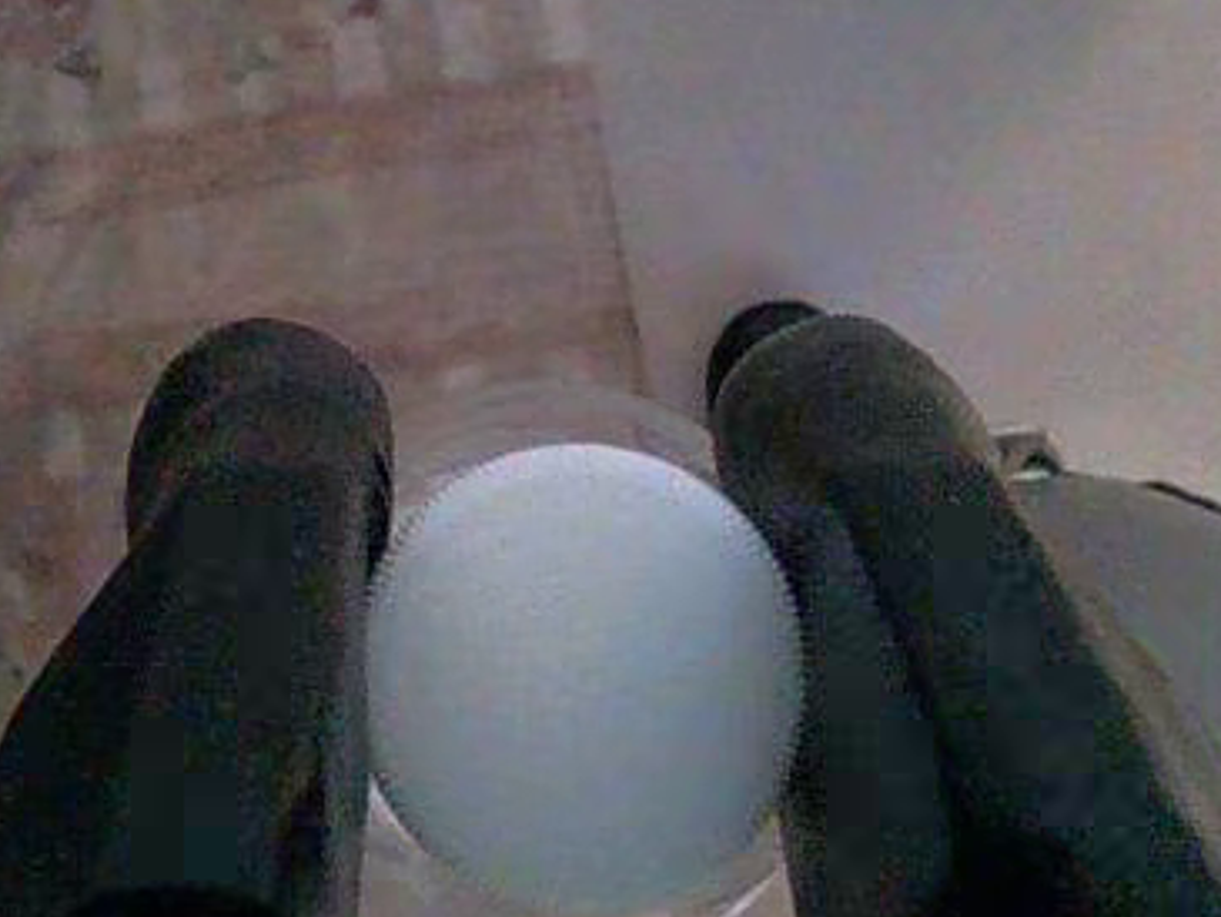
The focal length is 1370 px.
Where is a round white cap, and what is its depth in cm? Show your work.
Pixel: (580, 664)
Edges: (585, 443), (585, 915)
Apparent span = 915 - 443 = 472 px
Real span ≈ 2.8 cm
Distance = focal length · real span / apparent span = 1370 · 2.8 / 472 = 8.1 cm
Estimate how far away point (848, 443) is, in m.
0.084
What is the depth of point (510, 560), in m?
0.082
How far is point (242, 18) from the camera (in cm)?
64.3
